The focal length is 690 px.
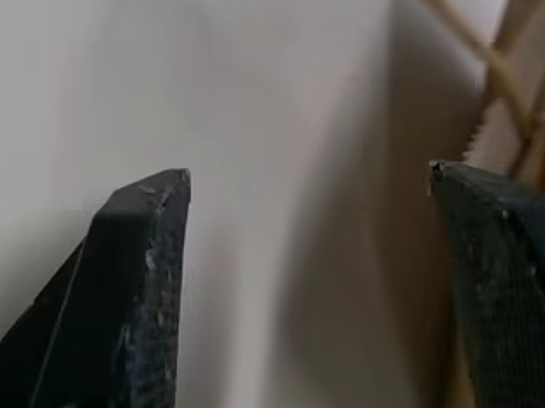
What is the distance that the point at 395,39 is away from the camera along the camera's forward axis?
0.743ft

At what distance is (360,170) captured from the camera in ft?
0.651

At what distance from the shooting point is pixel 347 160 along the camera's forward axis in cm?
19.5

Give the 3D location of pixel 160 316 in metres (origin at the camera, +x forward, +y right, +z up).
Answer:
(0.080, -0.013, -0.013)

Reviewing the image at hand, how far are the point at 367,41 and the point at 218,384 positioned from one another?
125 millimetres

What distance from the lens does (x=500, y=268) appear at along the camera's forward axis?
0.080 m

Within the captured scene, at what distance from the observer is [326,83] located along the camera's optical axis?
0.196m

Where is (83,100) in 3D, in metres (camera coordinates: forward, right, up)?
(0.127, -0.035, 0.019)

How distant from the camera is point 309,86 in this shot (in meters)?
0.189

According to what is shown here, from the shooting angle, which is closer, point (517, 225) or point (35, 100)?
point (517, 225)

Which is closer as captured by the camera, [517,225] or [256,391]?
[517,225]

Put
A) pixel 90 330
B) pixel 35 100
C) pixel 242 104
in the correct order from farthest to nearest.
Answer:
pixel 242 104 → pixel 35 100 → pixel 90 330

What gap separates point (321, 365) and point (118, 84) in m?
0.077

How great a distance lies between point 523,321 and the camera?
74 millimetres

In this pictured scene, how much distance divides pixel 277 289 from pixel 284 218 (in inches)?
0.72

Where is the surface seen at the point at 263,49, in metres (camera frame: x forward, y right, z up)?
(0.176, -0.002, 0.040)

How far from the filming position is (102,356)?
0.213 ft

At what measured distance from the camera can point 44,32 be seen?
4.86 inches

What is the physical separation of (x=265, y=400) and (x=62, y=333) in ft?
0.269

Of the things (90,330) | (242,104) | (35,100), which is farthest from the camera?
(242,104)

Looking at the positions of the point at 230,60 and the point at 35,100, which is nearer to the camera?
the point at 35,100

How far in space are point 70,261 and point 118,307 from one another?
1.5 centimetres
